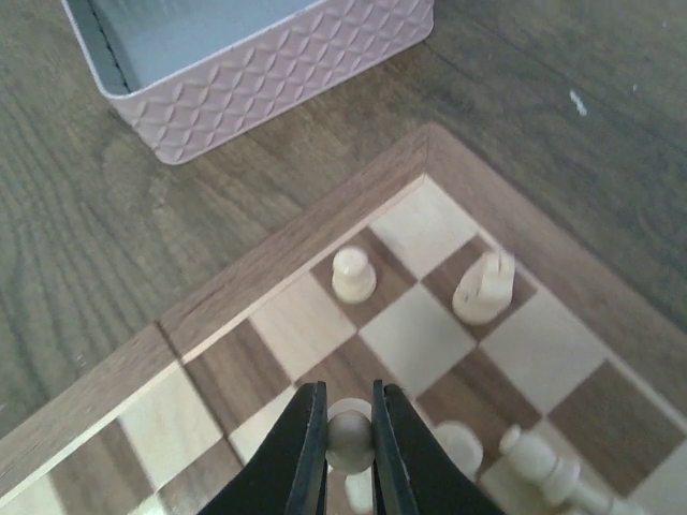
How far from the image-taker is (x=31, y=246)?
0.704ft

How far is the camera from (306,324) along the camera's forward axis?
15.7cm

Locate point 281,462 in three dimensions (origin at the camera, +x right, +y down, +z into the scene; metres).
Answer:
(-0.009, 0.030, 0.061)

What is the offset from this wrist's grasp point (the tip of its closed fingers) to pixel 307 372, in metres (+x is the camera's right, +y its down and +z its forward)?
(-0.014, 0.007, 0.055)

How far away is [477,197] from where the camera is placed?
0.550 ft

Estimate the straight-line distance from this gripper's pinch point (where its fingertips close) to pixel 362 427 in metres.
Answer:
0.009

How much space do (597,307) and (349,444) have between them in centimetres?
11.0

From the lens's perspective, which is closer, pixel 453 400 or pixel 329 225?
pixel 453 400

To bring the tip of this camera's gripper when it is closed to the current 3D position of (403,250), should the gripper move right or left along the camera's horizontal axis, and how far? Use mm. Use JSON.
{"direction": "right", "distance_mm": 22}

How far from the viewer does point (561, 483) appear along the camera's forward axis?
118 millimetres

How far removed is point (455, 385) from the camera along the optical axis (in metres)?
0.14

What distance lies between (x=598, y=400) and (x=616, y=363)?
15 mm

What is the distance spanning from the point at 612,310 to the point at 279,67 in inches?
6.89

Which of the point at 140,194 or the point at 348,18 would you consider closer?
the point at 348,18

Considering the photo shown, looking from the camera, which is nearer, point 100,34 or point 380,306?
point 380,306

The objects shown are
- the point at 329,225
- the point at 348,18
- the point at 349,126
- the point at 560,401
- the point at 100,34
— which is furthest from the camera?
the point at 100,34

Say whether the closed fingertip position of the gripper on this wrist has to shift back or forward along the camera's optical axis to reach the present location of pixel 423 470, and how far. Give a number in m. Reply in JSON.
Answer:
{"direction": "back", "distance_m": 0.037}

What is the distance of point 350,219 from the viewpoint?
0.17 meters

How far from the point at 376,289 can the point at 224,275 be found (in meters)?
0.06

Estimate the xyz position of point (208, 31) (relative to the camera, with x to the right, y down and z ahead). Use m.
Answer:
(-0.081, -0.138, 0.254)

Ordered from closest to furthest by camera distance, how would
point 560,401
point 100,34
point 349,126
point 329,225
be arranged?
point 560,401 → point 329,225 → point 349,126 → point 100,34

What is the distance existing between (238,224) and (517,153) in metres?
0.14

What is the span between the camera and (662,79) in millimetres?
206

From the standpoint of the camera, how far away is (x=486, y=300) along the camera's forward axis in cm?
12.4

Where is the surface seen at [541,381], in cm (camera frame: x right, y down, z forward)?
(6.8, 4.2, 14.0)

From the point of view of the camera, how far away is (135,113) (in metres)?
0.18

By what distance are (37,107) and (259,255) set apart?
19.3 centimetres
